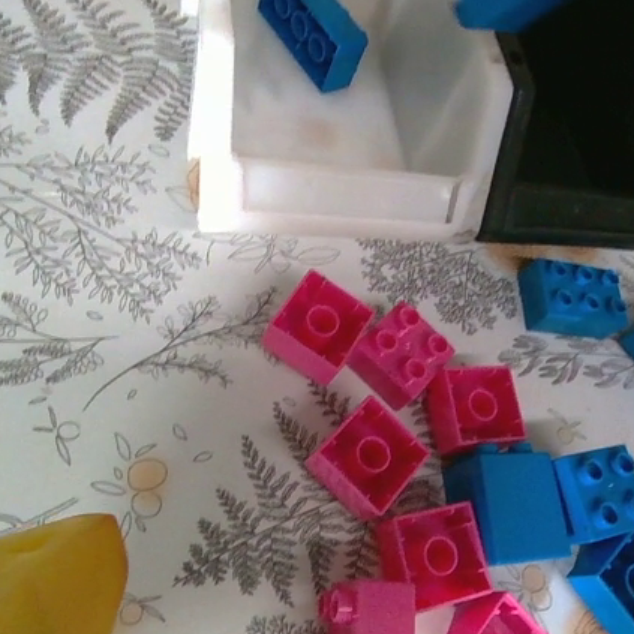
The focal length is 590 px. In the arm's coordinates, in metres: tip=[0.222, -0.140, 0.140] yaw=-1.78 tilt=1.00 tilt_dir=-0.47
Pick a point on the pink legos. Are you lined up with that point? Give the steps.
Pink legos: pixel (372, 456)
Going straight down, the gripper lands at: (247, 592)
Offset right in the picture ≈ 0.038 m
Offset up in the picture ≈ 0.045 m
Picture right, in the arm's axes = (cos(yaw), sin(yaw)) = (cos(-1.78), sin(-1.78)) = (-0.208, -0.978)
Picture up, in the arm's axes = (-sin(yaw), cos(yaw)) = (0.978, -0.208)
Move = offset right × picture right + offset up × picture up = 0.038 × (-0.208, -0.978) + 0.045 × (0.978, -0.208) = (0.036, -0.047) m
Target = tip + move = (0.222, -0.140) + (0.036, -0.047) = (0.258, -0.187) m
Length of the move = √(0.036² + (-0.047)²) = 0.059 m
Lined up (within 0.02 m)? 0.059 ≥ 0.02, so no
